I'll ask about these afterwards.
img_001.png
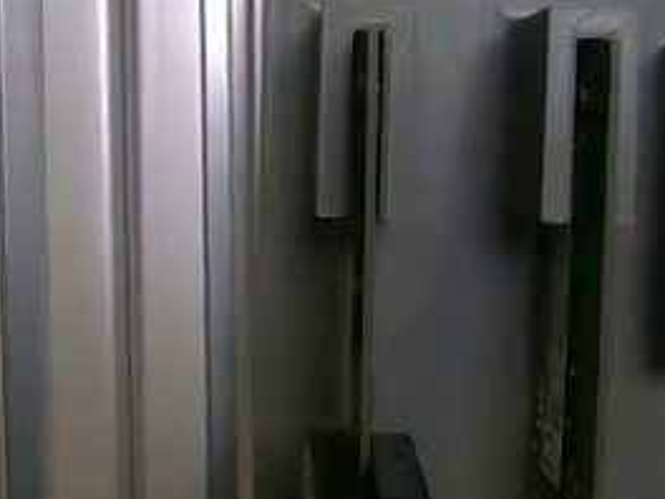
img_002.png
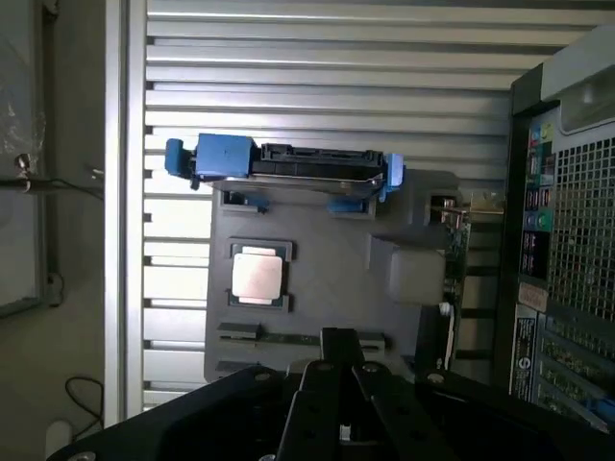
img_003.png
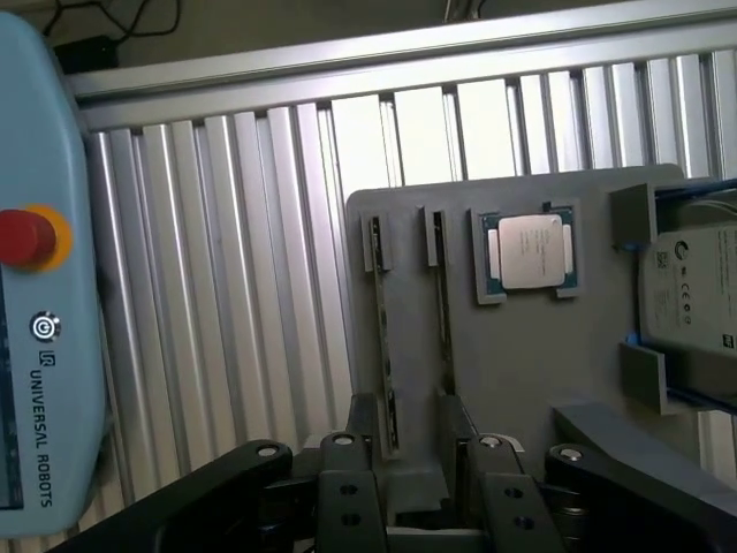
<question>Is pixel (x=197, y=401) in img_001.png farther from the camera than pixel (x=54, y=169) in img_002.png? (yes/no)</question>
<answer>no</answer>
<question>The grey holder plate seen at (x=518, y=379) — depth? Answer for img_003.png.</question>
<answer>281 mm</answer>
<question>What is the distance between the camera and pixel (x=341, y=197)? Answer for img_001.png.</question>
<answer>161 mm</answer>
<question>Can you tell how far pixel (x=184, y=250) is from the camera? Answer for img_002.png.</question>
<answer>351 mm</answer>
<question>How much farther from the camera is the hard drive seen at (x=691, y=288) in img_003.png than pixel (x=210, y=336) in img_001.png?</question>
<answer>36 mm</answer>
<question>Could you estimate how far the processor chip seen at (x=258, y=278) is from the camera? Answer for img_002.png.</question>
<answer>327 mm</answer>
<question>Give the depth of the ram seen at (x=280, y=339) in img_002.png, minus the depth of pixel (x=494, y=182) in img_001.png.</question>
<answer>158 mm</answer>
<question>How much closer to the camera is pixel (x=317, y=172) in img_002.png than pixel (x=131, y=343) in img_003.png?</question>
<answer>105 mm</answer>
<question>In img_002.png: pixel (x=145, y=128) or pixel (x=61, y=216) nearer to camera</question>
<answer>pixel (x=145, y=128)</answer>
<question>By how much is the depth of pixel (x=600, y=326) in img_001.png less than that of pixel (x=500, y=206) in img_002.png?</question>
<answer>55 mm</answer>
